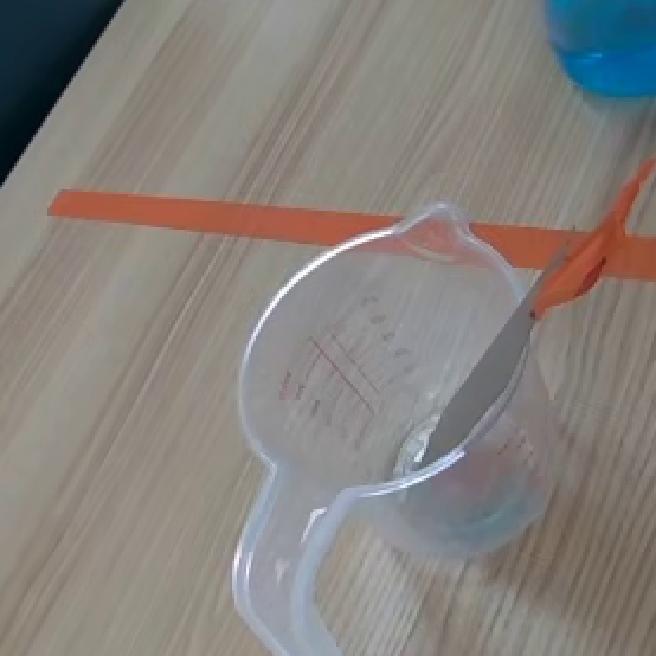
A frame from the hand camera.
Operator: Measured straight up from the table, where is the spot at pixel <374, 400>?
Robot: 25 mm.
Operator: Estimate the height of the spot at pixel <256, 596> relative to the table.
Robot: 74 mm.
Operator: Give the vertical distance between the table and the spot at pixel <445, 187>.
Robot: 0 mm.
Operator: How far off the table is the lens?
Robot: 301 mm.
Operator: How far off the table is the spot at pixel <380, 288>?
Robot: 70 mm.
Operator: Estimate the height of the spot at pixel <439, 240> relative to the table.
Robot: 82 mm.
